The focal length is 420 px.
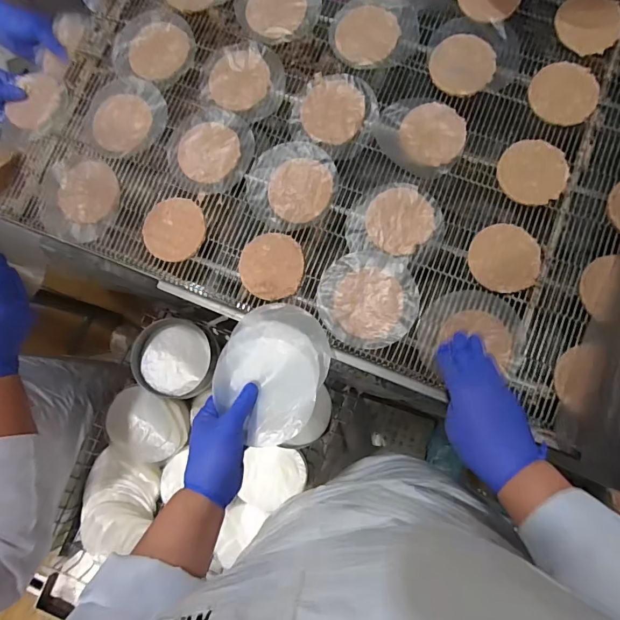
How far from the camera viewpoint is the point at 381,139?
0.555 meters

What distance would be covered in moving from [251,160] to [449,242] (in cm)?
28.6

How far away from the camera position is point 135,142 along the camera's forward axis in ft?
1.901

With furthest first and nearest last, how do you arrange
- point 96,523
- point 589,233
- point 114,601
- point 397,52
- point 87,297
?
point 87,297 > point 96,523 > point 397,52 > point 589,233 > point 114,601

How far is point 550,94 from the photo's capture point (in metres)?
0.549

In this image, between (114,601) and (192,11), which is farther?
(192,11)

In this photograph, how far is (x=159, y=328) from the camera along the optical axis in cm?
79.6

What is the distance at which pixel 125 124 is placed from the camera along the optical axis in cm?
58.1

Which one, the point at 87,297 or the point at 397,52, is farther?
the point at 87,297

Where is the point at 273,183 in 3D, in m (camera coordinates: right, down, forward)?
(-0.050, -0.169, 0.558)

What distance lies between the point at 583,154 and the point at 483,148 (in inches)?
5.11

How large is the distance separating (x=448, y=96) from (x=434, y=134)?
2.40 inches

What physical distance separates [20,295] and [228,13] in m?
0.491

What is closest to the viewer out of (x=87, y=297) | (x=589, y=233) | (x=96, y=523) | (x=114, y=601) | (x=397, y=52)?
(x=114, y=601)

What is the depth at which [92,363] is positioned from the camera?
972 millimetres

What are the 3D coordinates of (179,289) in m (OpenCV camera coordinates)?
(-0.175, -0.028, 0.558)

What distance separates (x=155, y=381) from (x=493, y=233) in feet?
2.036

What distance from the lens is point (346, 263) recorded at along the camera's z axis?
53.3 centimetres

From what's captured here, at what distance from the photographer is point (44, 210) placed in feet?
1.907

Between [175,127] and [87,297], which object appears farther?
[87,297]

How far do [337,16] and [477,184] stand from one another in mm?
318

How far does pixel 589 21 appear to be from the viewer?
564 mm

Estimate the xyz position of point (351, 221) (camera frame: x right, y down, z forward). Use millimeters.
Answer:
(54, -116, 544)
